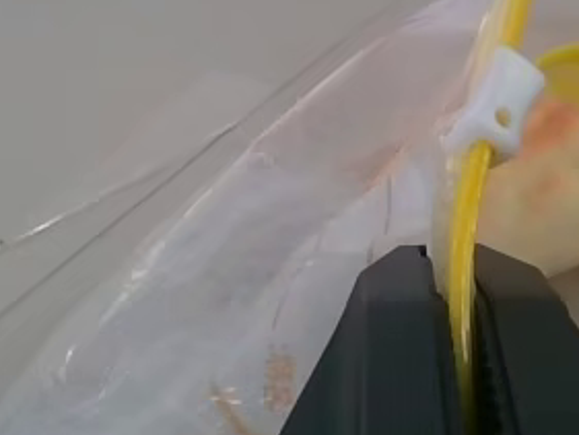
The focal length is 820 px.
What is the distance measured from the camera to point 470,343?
0.246 ft

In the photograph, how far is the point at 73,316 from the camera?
0.781 feet

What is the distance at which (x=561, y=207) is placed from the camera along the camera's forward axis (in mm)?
168

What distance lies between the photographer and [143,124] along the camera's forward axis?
29.4cm

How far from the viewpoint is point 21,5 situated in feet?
1.215

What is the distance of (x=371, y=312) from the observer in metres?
0.075

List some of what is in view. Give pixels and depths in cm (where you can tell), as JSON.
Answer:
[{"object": "white slider", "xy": [501, 91], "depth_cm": 8.5}, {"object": "clear plastic bag", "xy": [178, 409]}]

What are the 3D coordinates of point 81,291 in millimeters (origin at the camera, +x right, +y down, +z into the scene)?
(-60, 22, 244)

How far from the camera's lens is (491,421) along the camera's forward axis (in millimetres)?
67

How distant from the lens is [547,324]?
0.072m
